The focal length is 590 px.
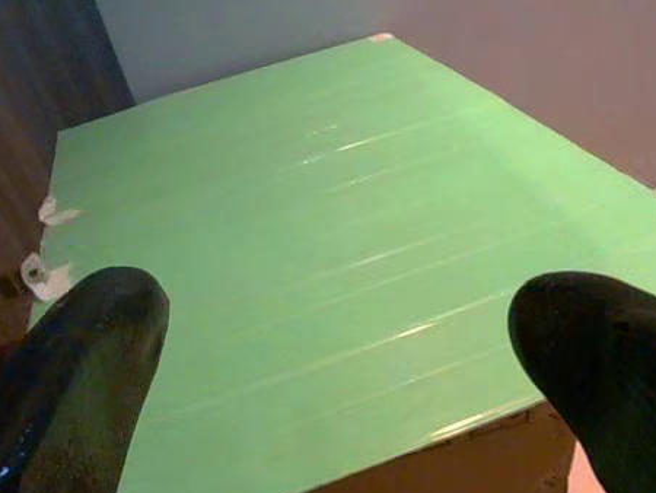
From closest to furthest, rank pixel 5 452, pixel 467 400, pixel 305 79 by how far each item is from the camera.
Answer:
pixel 5 452
pixel 467 400
pixel 305 79

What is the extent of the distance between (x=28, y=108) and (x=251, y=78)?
357mm

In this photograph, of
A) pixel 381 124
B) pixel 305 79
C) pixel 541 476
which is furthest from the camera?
pixel 305 79

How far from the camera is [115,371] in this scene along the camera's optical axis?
7.8 cm

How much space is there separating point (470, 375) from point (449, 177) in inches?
8.06

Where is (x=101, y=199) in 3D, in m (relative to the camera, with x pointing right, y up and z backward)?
(-0.216, 0.046, -0.554)

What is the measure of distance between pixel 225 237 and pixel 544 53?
62.2 cm

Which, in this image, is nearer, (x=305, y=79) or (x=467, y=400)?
(x=467, y=400)

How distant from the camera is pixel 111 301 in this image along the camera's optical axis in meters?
0.083

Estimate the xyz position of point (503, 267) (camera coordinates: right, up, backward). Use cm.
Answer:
(10.9, -1.3, -37.1)

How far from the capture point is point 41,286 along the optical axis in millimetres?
450

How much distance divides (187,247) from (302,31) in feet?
1.469

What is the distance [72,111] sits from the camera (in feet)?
2.876

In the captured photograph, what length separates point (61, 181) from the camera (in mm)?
608

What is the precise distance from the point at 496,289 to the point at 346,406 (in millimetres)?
118

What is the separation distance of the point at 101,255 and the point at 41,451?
44.1 centimetres

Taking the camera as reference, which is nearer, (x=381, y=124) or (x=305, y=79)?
(x=381, y=124)

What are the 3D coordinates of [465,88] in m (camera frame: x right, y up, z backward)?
(0.137, 0.159, -0.600)

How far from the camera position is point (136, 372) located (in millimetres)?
86

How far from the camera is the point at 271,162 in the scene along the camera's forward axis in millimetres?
544

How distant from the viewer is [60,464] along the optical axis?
6.2cm

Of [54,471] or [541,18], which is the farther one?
[541,18]

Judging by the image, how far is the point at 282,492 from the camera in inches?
10.66
